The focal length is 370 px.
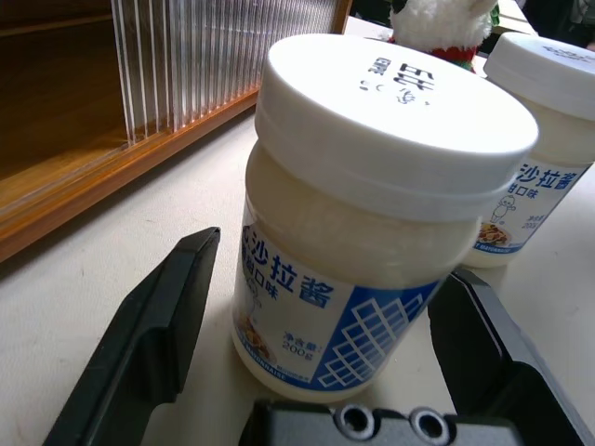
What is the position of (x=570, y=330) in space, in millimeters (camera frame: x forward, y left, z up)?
(156, -118, -46)

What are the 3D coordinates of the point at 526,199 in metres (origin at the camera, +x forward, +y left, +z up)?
(0.152, -0.096, 0.011)

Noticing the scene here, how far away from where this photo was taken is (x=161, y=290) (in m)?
0.074

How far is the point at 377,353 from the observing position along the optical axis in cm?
9.5

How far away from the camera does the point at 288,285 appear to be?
81 millimetres

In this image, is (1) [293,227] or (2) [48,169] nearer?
(1) [293,227]

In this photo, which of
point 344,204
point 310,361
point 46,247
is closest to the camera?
point 344,204

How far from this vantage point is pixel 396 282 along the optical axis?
7.4 cm

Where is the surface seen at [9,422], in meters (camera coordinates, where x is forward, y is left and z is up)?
(0.096, 0.076, -0.052)

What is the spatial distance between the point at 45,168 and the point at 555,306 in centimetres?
24.4

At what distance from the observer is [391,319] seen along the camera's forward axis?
83 millimetres

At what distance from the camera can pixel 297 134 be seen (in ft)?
0.206

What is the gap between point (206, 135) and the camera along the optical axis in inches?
8.87

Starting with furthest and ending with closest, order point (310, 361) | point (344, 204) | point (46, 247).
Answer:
point (46, 247) → point (310, 361) → point (344, 204)

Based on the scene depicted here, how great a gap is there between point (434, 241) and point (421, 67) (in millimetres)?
41

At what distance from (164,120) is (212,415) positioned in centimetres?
14.2

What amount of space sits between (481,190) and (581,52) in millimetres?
139

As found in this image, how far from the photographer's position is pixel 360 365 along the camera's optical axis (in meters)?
0.096

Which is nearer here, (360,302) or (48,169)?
(360,302)

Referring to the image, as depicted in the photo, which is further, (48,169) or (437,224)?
(48,169)

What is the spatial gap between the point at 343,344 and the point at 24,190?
0.150 meters

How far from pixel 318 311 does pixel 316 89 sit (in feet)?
0.154

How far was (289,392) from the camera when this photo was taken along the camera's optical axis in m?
0.107
